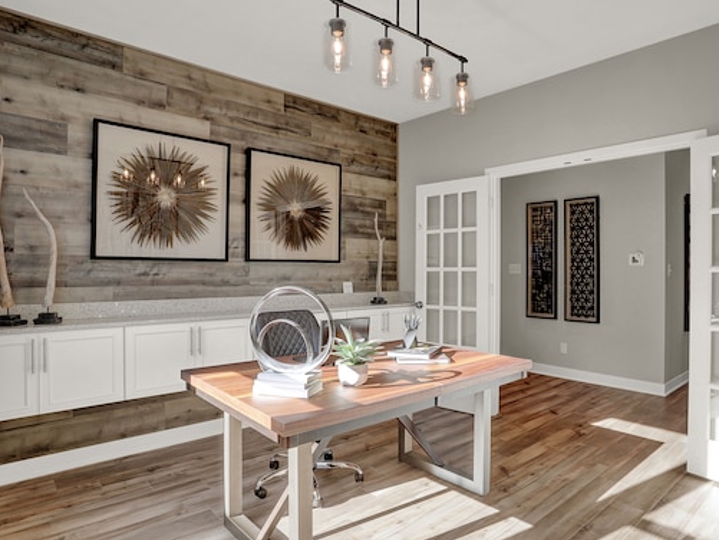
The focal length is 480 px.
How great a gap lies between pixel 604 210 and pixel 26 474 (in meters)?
5.39

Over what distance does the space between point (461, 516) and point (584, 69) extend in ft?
10.4

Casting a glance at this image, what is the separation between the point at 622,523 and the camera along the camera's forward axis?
2.31m

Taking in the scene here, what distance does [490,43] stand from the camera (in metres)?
3.23

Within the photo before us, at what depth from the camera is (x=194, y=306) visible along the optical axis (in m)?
3.76

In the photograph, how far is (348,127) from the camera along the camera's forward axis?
4.76 meters

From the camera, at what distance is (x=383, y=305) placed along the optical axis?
181 inches

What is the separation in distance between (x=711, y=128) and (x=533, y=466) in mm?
2397

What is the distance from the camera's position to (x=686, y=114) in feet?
9.71

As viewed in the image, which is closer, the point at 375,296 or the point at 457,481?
the point at 457,481

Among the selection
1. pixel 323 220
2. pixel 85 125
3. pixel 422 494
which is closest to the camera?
pixel 422 494

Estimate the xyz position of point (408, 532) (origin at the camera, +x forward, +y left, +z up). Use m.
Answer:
(2.32, -0.24, -1.26)

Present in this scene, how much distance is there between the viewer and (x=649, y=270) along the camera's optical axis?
4.72 meters

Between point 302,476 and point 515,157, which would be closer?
point 302,476

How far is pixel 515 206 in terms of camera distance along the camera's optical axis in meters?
5.86

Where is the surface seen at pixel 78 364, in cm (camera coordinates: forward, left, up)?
(299, 164, -55)

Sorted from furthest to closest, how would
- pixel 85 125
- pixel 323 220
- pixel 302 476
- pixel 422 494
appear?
pixel 323 220
pixel 85 125
pixel 422 494
pixel 302 476

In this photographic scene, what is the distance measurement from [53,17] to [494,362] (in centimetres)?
337

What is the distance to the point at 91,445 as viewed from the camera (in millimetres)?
3336

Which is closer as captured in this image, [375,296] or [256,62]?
[256,62]

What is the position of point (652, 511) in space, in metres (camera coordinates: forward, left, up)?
(2.41, -1.53, -1.26)

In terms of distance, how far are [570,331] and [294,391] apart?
4.37 metres

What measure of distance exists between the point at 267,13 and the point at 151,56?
3.72 feet
